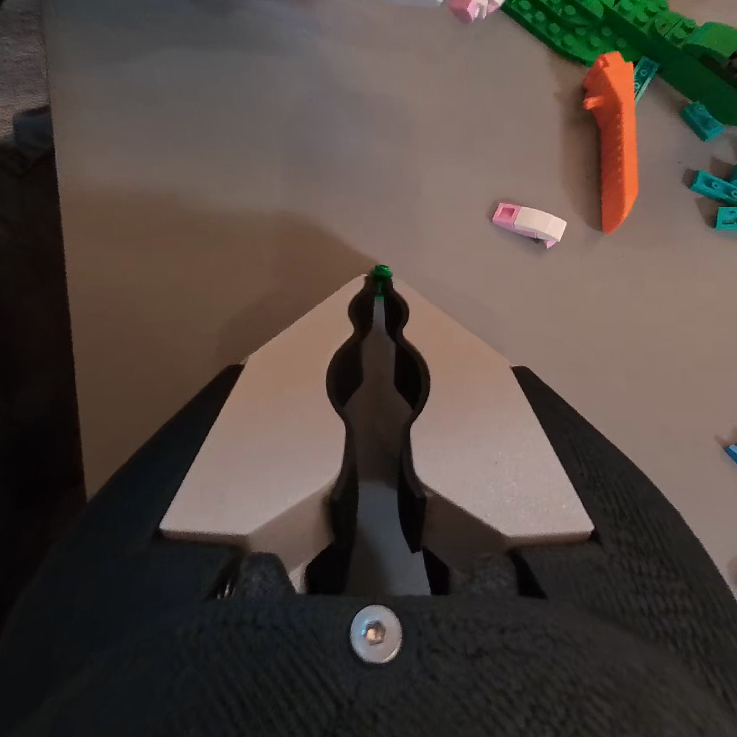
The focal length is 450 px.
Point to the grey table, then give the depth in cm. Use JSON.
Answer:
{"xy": [250, 146], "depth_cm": 15.9}

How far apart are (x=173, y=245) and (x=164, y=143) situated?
0.133 ft

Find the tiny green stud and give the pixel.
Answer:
(379, 272)

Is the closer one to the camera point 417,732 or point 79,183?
point 417,732

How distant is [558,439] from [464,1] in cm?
10.7

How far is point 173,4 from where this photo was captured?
168 mm

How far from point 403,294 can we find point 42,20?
0.183 metres

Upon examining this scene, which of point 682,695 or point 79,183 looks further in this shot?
point 79,183

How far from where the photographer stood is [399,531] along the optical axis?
0.141 metres

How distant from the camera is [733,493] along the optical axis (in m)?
0.148

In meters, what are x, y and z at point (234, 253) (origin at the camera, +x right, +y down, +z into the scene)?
(-0.046, -0.040, 0.152)

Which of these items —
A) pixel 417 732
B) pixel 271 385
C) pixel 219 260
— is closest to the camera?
pixel 417 732

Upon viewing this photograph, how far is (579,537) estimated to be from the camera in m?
0.066

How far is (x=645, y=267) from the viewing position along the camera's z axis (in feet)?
0.523

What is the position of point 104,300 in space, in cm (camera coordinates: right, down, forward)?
(-8.6, -2.3, 14.7)

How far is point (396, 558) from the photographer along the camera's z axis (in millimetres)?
140

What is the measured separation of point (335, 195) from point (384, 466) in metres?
0.096

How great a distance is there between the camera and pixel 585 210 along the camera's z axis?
6.37 inches

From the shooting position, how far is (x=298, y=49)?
16.7 cm
